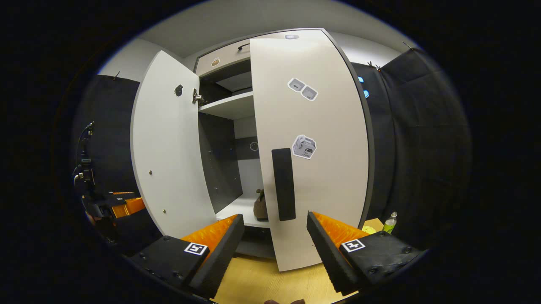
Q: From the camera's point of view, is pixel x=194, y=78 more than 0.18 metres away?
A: yep
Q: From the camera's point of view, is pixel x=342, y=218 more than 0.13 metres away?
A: yep
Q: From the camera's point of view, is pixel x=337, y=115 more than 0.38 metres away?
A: nope
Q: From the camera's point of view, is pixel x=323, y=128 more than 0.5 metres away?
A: nope
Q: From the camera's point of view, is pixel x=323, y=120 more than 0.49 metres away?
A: nope
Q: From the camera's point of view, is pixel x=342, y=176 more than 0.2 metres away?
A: yep
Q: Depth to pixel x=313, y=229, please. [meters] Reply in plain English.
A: The image puts pixel x=313, y=229 at a depth of 0.109 metres.
